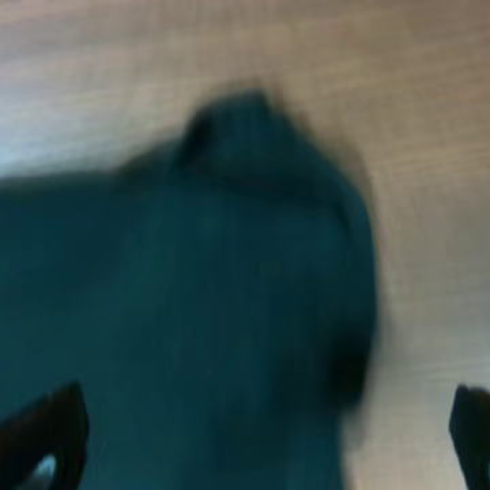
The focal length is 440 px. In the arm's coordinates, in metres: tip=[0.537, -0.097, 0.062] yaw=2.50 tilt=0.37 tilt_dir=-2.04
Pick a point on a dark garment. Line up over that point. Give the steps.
Dark garment: pixel (161, 281)
Going straight down, the gripper lands at: (291, 330)
Error right in the picture ≈ -0.048 m
Error up in the picture ≈ 0.016 m
Picture right, in the arm's axes = (cos(yaw), sin(yaw)) = (cos(2.50), sin(2.50)) = (-0.801, 0.598)
Picture up, in the arm's axes = (-sin(yaw), cos(yaw)) = (-0.598, -0.801)
Move = error right × picture right + error up × picture up = -0.048 × (-0.801, 0.598) + 0.016 × (-0.598, -0.801) = (0.029, -0.042) m
Goal = tip + move = (0.537, -0.097) + (0.029, -0.042) = (0.566, -0.139) m
Length of the move = √(0.029² + (-0.042)²) = 0.051 m
Lined up before the move (within 0.02 m)? 0.051 ≥ 0.02, so no
